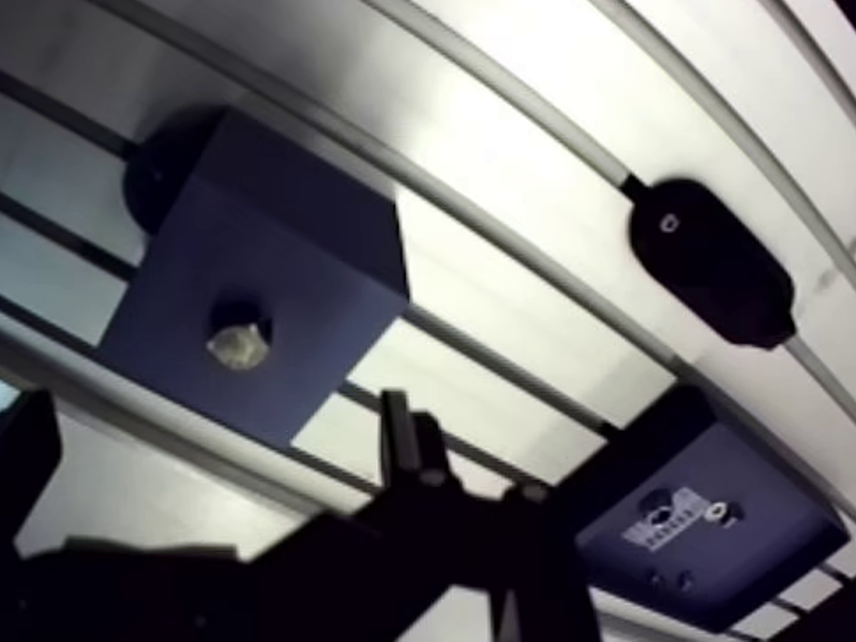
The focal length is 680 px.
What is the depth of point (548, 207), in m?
0.257
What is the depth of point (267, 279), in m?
0.198
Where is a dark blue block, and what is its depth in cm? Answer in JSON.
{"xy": [277, 233], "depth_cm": 19.0}
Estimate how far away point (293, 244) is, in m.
0.191
